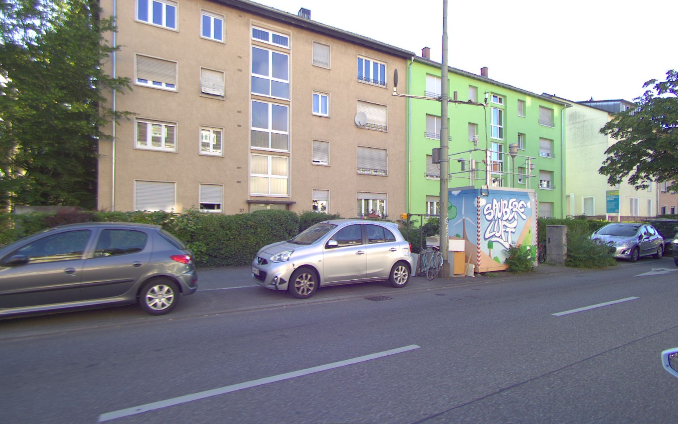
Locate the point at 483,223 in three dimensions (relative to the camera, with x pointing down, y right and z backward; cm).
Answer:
(26, 410, -1002)

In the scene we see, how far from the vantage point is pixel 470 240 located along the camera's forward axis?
10041 millimetres

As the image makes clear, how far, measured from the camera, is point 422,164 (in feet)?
78.3

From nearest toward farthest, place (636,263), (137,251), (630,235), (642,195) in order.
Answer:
(137,251) → (636,263) → (630,235) → (642,195)

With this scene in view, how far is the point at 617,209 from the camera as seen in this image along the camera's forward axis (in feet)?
127

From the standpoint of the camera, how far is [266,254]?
22.5 feet

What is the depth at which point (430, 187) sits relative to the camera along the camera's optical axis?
2425 cm

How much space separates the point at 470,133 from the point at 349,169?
38.1 ft

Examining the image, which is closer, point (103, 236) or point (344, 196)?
point (103, 236)

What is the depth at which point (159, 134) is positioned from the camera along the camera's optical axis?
16145mm

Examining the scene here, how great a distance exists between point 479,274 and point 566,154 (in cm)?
3903

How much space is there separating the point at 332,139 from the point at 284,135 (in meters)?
2.86

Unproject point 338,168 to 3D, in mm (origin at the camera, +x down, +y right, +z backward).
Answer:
(-2644, -164, -20777)

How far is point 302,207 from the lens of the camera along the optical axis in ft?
63.9

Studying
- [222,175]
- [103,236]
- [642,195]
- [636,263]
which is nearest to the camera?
[103,236]

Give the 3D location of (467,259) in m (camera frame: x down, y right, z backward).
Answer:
(1.24, 3.58, -9.91)

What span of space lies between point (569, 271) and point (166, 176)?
16333mm

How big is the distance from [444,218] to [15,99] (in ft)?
50.9

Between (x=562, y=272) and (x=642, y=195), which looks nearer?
(x=562, y=272)

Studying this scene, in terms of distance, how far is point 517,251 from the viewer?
34.1 ft

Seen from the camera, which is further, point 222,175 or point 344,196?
point 344,196

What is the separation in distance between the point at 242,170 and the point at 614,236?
55.7ft

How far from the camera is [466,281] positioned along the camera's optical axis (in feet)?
28.4
